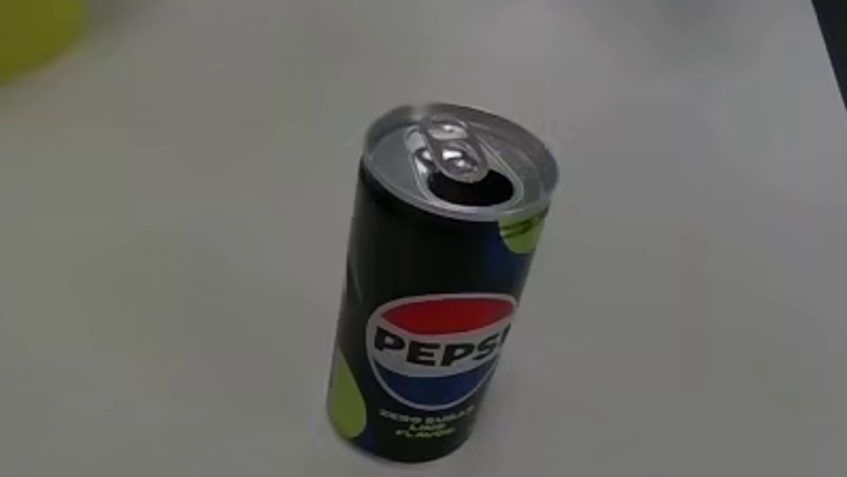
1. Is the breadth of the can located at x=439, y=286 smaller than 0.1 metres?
yes
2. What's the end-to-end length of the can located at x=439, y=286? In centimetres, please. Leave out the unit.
11.3
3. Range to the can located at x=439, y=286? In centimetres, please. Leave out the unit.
21.9
